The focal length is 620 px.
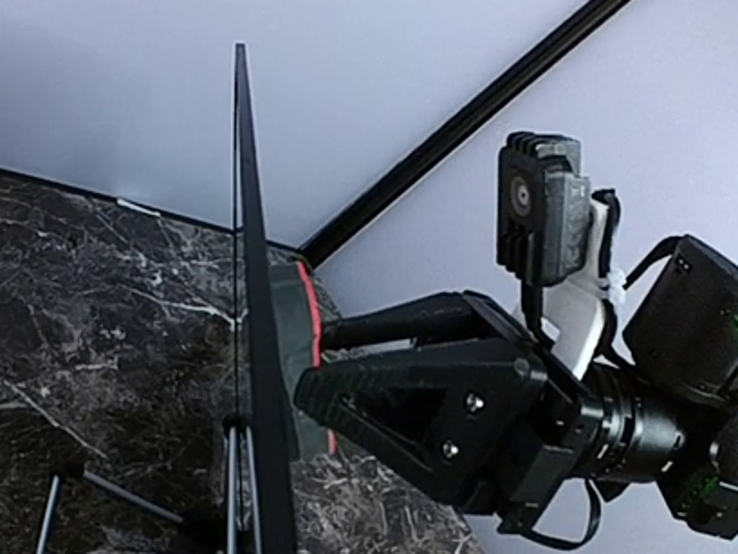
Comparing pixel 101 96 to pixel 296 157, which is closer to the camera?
pixel 101 96

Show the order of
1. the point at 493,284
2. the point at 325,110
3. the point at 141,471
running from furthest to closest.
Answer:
the point at 493,284 → the point at 325,110 → the point at 141,471

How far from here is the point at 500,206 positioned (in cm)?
23.9

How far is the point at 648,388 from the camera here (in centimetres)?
27.3

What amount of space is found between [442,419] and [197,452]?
29.1 centimetres

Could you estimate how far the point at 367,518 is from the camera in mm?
582

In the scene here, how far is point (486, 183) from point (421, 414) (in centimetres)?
70.9

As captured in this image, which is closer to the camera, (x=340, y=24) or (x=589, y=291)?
(x=589, y=291)

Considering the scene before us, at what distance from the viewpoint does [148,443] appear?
0.416 metres

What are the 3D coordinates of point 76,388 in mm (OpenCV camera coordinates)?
(-203, 76, 393)

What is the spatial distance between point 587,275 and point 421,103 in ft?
2.171

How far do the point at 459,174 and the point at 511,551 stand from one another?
21.87 inches

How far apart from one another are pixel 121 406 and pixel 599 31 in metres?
0.831

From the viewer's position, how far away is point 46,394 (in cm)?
36.6

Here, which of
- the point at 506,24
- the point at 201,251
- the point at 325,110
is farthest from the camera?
the point at 506,24

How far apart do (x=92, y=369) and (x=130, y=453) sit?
7.3 centimetres

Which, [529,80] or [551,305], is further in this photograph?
[529,80]

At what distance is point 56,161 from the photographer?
548 mm

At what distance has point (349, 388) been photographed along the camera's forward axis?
0.213m

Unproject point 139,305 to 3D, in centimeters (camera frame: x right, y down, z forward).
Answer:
(-20.2, 2.4, 52.0)

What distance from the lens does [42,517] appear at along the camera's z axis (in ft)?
0.988

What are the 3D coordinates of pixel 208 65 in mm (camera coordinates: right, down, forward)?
(-153, -211, 575)

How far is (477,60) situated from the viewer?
83.0 centimetres
